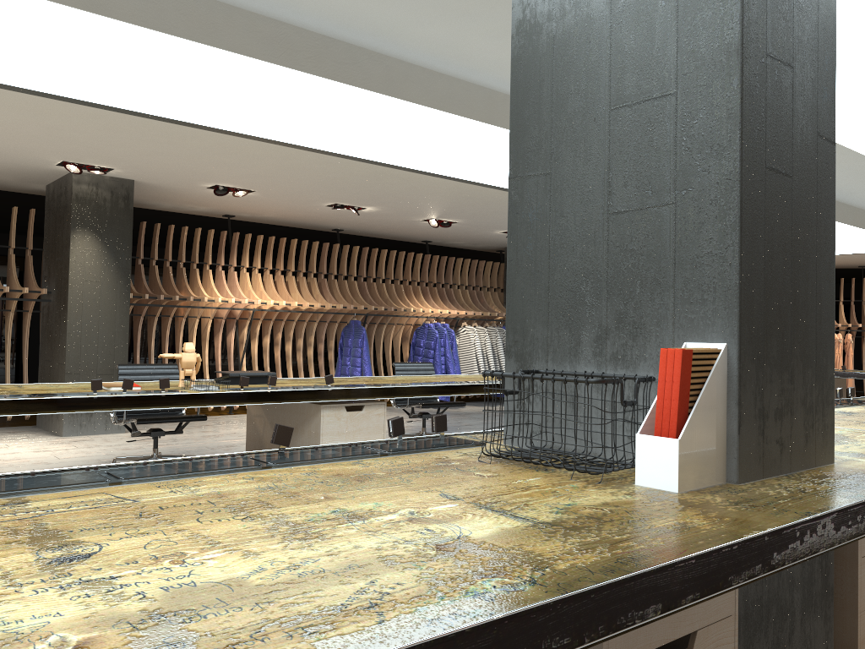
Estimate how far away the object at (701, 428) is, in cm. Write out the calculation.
Endpoints: (686, 342), (684, 492)
True size ≈ 40.9 cm
Size in pixels = sqrt((686 - 684)^2 + (492 - 342)^2) = 150 px
Focal length ≈ 750 px
Distance from the camera = focal length * true size / size in pixels = 750 * 40.9 / 150 = 204.5 cm
